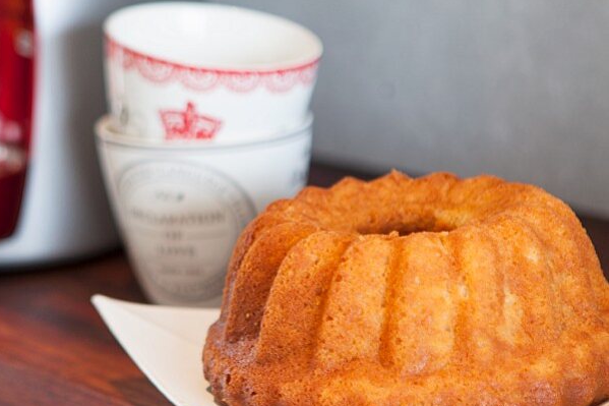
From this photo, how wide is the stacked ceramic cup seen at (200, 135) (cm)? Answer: 9.0
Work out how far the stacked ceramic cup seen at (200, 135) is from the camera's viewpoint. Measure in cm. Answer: 79.5
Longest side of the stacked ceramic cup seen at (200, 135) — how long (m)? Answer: 0.130
